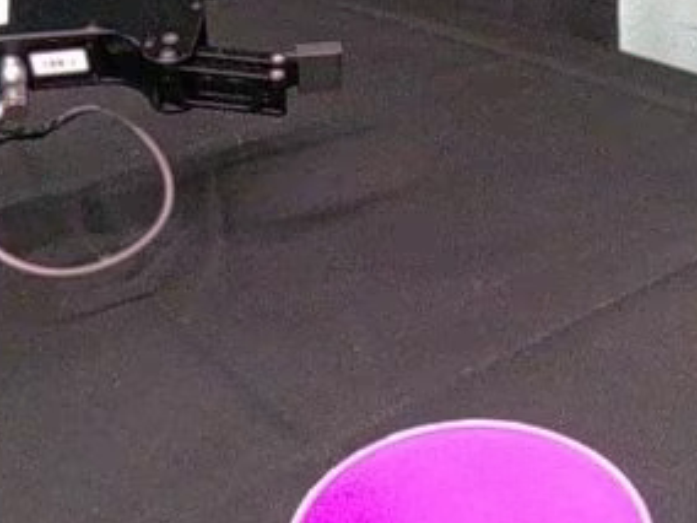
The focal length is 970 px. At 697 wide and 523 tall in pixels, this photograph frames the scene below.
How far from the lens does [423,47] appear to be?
2.224ft

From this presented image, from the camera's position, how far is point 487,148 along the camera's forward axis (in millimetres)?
515

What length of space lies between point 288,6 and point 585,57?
292 mm

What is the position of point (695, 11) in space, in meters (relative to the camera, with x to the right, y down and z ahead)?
(0.326, -0.233, 0.908)

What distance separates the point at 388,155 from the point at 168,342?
0.186 metres

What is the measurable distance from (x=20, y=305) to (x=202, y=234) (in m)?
0.089

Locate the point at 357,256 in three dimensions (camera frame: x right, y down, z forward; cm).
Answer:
(0.4, -0.1, 42.9)

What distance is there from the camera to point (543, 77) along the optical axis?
0.600 meters

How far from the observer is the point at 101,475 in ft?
1.050

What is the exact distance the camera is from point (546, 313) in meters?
0.369

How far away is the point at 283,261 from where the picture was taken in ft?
1.419

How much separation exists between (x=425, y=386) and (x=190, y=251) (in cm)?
15.9

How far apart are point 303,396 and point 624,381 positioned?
11.2 centimetres

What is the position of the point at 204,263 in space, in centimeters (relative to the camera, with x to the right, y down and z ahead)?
(-6.4, 0.2, 43.9)

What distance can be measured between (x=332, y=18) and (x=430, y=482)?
62.7 cm

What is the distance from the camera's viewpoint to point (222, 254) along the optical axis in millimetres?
447

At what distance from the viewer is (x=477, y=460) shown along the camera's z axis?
0.623 feet

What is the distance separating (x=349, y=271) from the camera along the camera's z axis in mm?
418
